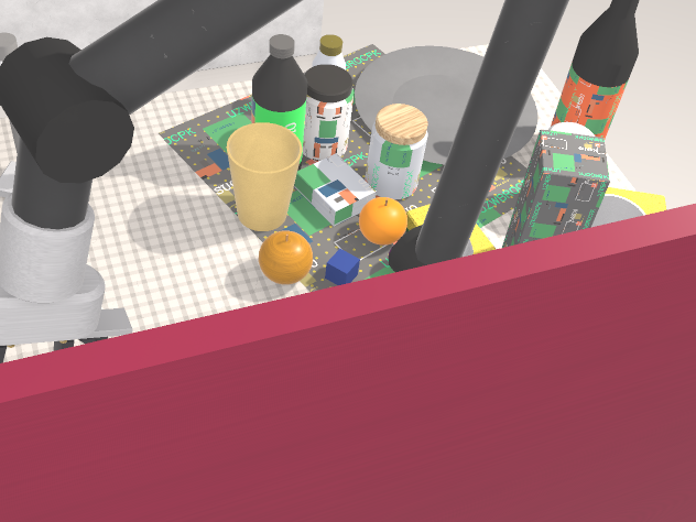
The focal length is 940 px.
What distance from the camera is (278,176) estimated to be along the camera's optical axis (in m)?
1.09

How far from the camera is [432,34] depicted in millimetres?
2626

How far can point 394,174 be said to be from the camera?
118.6 centimetres

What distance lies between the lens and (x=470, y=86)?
1.40 meters

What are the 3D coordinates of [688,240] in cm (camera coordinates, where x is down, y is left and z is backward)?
(-1.1, -18.2, -49.8)

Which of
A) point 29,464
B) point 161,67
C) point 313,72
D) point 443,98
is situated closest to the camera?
point 29,464

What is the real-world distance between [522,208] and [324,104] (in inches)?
11.64

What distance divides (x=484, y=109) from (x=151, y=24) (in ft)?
1.01

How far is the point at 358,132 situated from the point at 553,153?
383 mm

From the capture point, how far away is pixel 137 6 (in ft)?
7.27

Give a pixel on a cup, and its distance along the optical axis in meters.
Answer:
(263,188), 1.100 meters

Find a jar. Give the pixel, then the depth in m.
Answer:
[397,151], 1.157 m

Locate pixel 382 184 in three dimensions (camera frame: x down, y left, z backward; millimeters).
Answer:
(-98, -45, -1204)

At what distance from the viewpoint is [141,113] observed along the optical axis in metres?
1.29

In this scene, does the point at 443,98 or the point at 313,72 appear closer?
the point at 313,72

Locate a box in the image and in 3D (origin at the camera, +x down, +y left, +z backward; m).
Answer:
(334, 188), at (-0.092, 0.017, -1.191)

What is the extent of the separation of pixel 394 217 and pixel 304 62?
4.732 feet

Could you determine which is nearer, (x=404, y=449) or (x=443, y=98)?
(x=404, y=449)

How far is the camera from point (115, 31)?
53.9cm

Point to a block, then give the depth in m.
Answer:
(341, 268), 1.104 m

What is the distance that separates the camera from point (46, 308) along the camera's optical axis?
24.05 inches
